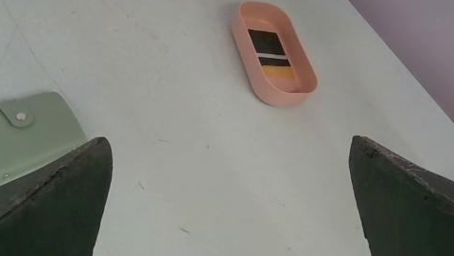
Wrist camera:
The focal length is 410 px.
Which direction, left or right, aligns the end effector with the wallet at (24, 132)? left
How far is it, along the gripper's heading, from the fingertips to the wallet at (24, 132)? 16.3 cm
